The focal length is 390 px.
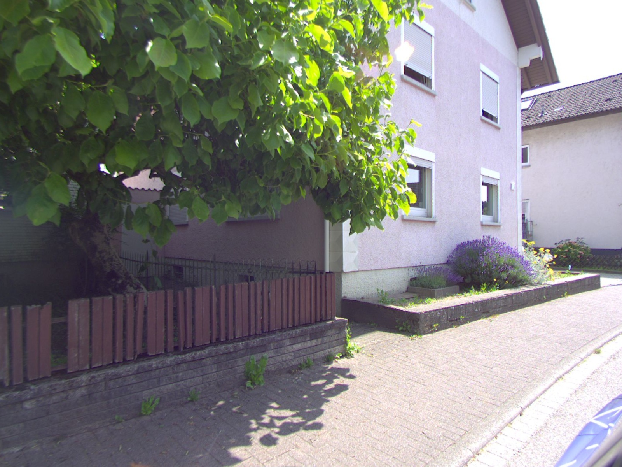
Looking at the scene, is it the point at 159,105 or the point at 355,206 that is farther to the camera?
the point at 355,206

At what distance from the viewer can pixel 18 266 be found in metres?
7.58

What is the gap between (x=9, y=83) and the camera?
1.92m

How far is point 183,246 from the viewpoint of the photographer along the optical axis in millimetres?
10290

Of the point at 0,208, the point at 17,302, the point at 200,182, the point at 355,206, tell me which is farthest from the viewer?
the point at 0,208

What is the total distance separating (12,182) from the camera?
8.82ft

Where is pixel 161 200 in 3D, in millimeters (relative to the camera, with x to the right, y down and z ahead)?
(-1393, -298, 3520)

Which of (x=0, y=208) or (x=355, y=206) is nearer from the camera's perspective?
(x=355, y=206)

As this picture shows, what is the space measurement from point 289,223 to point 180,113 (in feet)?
16.6

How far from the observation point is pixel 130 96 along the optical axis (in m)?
2.22

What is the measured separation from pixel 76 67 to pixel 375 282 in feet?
19.7

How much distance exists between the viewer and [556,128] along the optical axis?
19.4 metres

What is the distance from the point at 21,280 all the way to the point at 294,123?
779cm

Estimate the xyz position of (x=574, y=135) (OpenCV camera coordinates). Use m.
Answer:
(12.43, -4.46, 18.82)

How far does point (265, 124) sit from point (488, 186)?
29.0 ft

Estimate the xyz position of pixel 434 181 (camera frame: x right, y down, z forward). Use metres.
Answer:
(2.63, -1.07, 8.39)

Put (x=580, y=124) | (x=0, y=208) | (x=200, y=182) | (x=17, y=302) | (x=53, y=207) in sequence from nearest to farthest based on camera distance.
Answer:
(x=53, y=207), (x=200, y=182), (x=17, y=302), (x=0, y=208), (x=580, y=124)

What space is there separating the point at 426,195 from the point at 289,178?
5333 mm

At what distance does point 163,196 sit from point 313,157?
154 centimetres

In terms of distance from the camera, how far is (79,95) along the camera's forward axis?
221cm

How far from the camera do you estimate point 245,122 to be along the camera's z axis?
2651 mm

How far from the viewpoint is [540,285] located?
8.20 m

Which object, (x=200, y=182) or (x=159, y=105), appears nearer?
(x=159, y=105)
